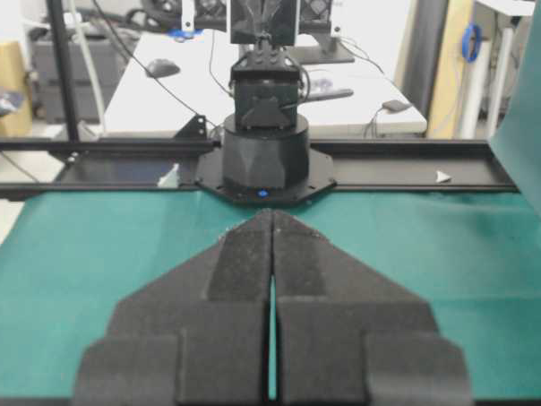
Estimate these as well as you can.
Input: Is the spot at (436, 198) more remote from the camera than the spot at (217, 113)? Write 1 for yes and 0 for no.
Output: 0
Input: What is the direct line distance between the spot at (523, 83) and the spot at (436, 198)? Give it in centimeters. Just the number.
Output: 19.0
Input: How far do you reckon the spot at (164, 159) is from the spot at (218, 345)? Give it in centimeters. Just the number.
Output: 84.9
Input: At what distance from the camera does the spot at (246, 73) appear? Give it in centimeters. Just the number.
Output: 70.4
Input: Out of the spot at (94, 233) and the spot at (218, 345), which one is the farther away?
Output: spot at (94, 233)
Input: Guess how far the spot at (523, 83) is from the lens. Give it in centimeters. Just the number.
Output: 70.5
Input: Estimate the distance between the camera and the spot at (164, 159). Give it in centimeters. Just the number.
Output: 91.2
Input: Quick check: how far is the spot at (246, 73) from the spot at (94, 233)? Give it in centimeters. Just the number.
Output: 27.0
